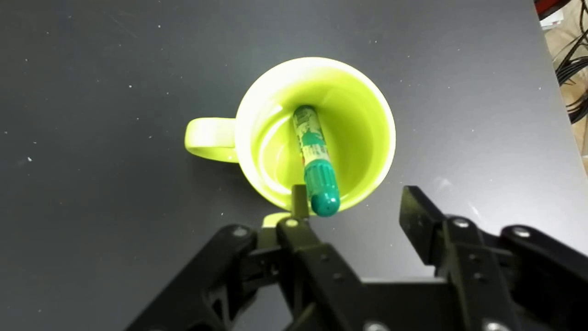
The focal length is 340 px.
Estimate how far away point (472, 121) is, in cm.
28.4
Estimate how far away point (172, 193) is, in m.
0.269
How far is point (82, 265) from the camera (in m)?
0.260
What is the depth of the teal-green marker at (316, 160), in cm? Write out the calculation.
True span: about 1.5 cm
Edge pixels: (303, 163), (329, 158)
Span in pixels = sqrt((329 - 303)^2 + (163 - 158)^2) = 26 px
Distance from the camera = focal length * true span / span in pixels = 340 * 1.5 / 26 = 19.6 cm
